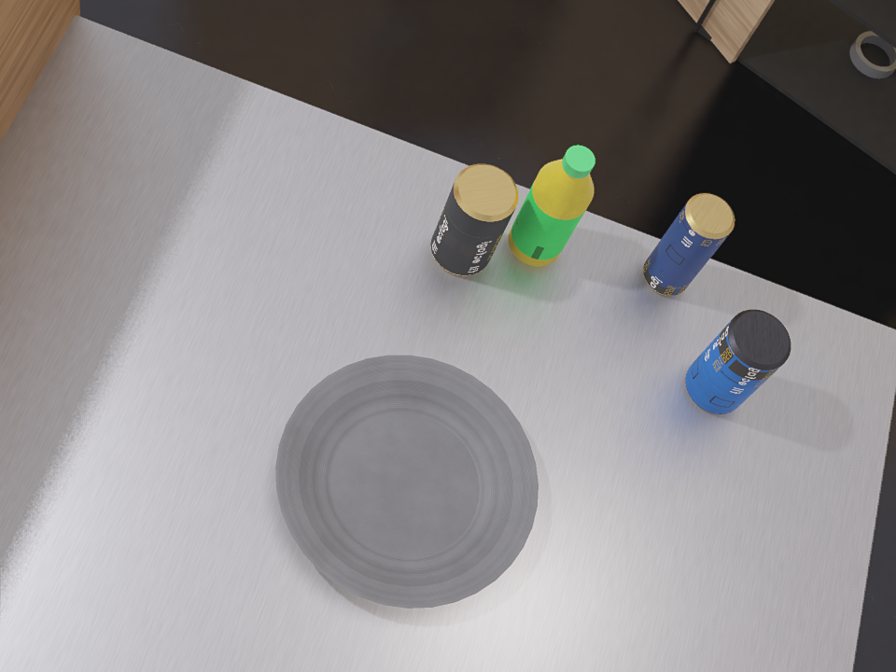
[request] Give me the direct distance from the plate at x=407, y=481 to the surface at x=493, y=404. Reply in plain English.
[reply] roughly 0.1 meters
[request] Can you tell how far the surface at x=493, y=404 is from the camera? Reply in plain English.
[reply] Around 1.3 meters.
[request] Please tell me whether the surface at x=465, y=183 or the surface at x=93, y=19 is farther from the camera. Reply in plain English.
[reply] My answer is the surface at x=93, y=19.
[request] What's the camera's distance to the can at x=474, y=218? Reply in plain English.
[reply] Looks like 1.3 meters.
